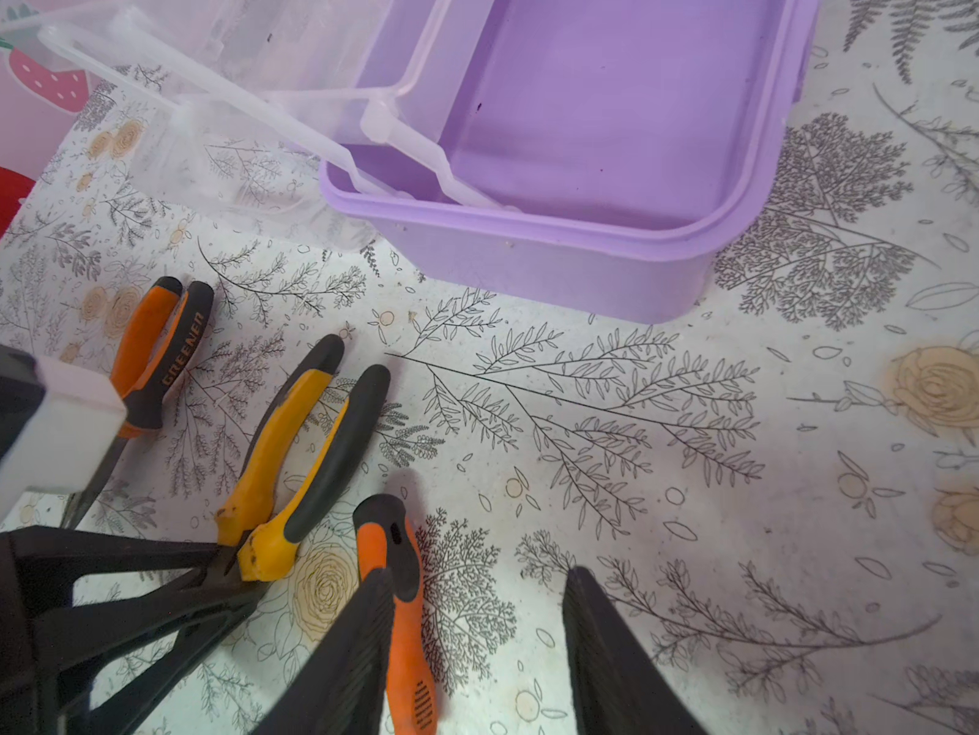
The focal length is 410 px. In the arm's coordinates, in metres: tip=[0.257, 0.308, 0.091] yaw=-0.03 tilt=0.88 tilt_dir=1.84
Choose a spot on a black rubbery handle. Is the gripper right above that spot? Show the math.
Black rubbery handle: at (352, 432)
Going straight down, the gripper lands at: (540, 564)
Error right in the picture ≈ -0.080 m
Error up in the picture ≈ 0.051 m
Picture right, in the arm's axes = (cos(yaw), sin(yaw)) = (cos(-0.03), sin(-0.03)) = (1.000, -0.030)
Picture up, in the arm's axes = (-sin(yaw), cos(yaw)) = (0.030, 1.000)
Move = error right × picture right + error up × picture up = -0.080 × (1.000, -0.030) + 0.051 × (0.030, 1.000) = (-0.078, 0.053) m
New position = tip + move = (0.257, 0.308) + (-0.078, 0.053) = (0.179, 0.361) m
Length of the move = √((-0.078)² + 0.053²) = 0.094 m
Lined up (within 0.02 m)? 0.094 ≥ 0.02, so no
